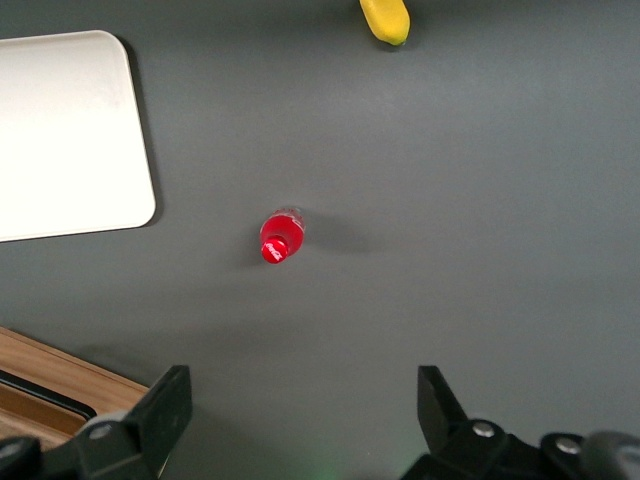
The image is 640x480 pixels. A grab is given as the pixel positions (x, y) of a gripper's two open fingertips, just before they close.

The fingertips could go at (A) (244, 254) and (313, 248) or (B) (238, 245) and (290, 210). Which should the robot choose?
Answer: A

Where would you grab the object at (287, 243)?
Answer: [[261, 216], [302, 270]]

